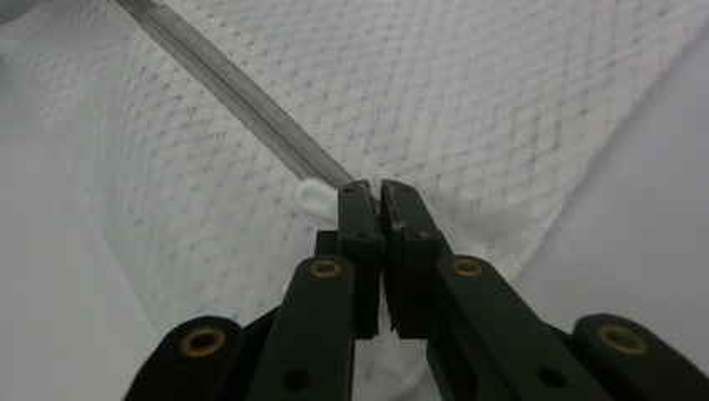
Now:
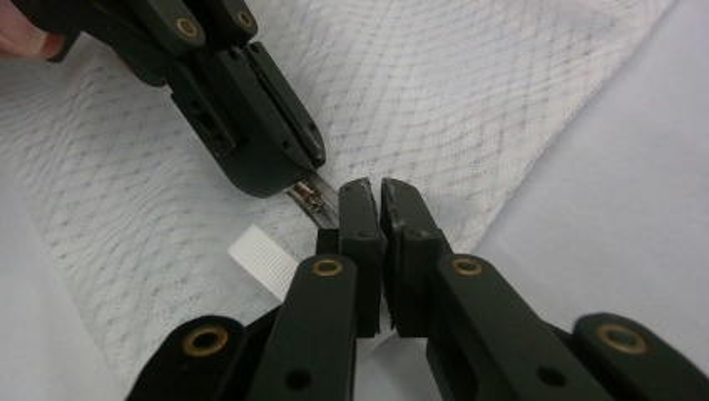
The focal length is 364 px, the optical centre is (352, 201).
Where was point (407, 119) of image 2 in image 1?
[452, 116]
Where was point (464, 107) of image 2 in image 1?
[514, 97]
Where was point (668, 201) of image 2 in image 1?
out of view
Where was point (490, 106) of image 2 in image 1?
[545, 92]
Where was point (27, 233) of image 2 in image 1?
[110, 256]
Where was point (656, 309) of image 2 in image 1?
out of view
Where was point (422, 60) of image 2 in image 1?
[465, 45]
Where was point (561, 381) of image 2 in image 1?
on the gripper
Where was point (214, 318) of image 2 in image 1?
on the gripper
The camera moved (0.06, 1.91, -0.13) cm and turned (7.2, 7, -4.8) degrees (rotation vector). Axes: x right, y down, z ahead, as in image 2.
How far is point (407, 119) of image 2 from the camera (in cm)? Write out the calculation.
Same point in image 1: (452, 116)
Lens distortion: small
With the camera's turn undone = (452, 116) rotated by (-7.2, -7, 4.8) degrees = (409, 171)
Shift in y = 171 - 119 = 52 px
Pixels from centre = 171 - 201 = -30 px
Depth = (focal length · move down - pixels from centre · move ahead) / shift = (364 · 1.91 - (-30) · (-0.13)) / 52 = (695.24 - 3.9) / 52 = 691.34 / 52 = 13.3 cm
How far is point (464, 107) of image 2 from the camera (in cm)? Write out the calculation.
Same point in image 1: (514, 97)
Lens distortion: small
With the camera's turn undone = (514, 97) rotated by (-7.2, -7, 4.8) degrees = (466, 160)
Shift in y = 160 - 107 = 53 px
Pixels from centre = 160 - 201 = -41 px
Depth = (focal length · move down - pixels from centre · move ahead) / shift = (364 · 1.91 - (-41) · (-0.13)) / 53 = (695.24 - 5.33) / 53 = 689.91 / 53 = 13.0 cm
